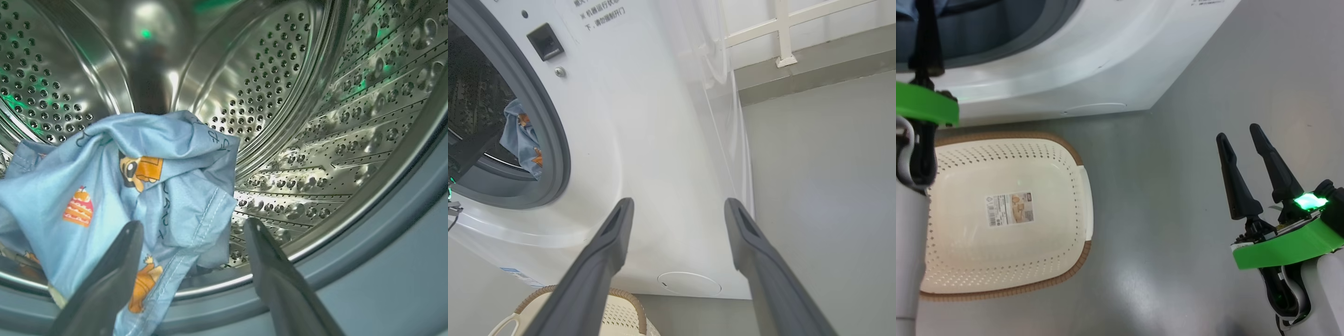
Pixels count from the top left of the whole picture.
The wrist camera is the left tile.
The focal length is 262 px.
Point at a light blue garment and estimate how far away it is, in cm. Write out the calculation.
Pixel: (111, 208)
Endpoints: (48, 279), (203, 123)
Size in the image = √((203 − 48)² + (279 − 123)²) = 220 px
True size ≈ 11.5 cm
Distance = focal length × true size / size in the image = 262 × 11.5 / 220 = 13.7 cm
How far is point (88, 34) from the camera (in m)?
0.303
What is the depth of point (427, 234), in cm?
12.3
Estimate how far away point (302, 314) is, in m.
0.061
